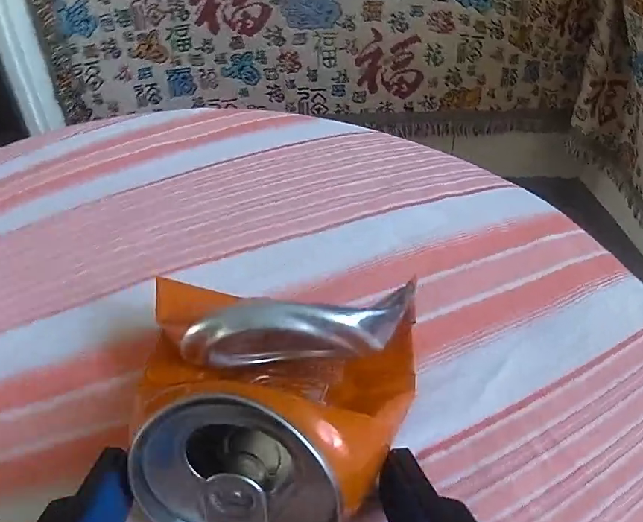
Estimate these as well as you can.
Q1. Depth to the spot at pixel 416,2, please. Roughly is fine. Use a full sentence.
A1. The image puts the spot at pixel 416,2 at a depth of 63 centimetres.

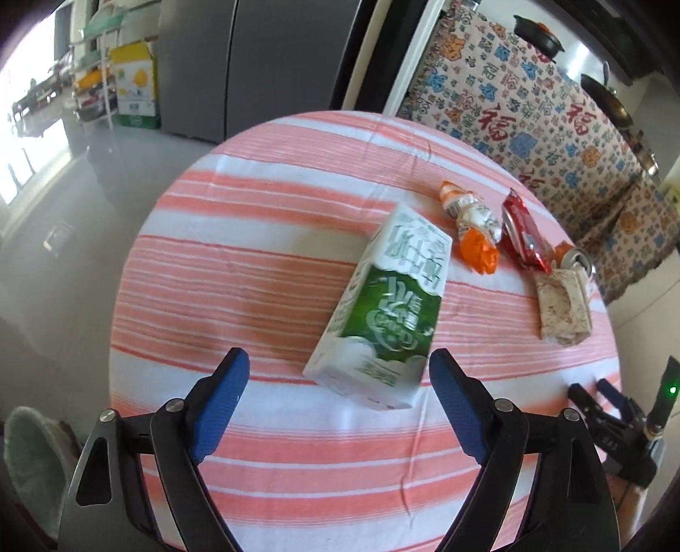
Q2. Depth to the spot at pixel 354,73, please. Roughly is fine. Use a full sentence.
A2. The image puts the spot at pixel 354,73 at a depth of 60 centimetres.

